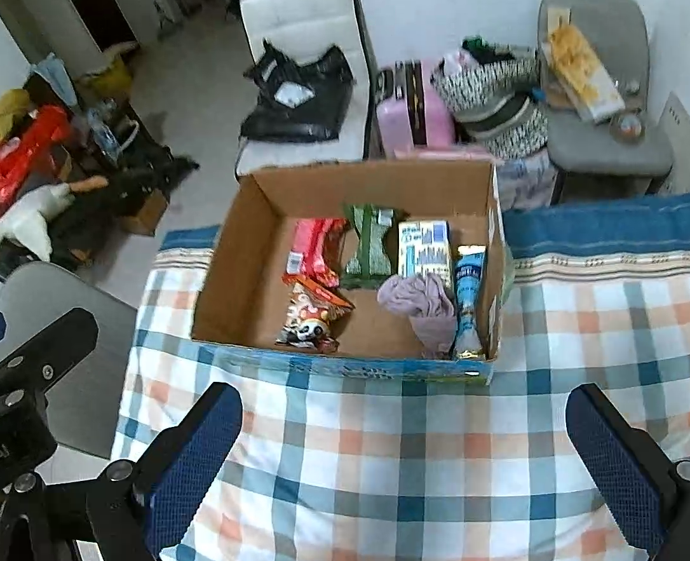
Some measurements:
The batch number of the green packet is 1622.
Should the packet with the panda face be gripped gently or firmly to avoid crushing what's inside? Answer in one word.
Gently
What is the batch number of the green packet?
The green packet's batch number is 1622.
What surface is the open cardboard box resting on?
A surface covered with checked cloth
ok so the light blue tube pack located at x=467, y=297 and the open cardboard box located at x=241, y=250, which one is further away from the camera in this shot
The open cardboard box is further.
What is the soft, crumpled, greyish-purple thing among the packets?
It looks like a bunched-up piece of cloth.
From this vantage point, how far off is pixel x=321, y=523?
The depth is 15.6 in.
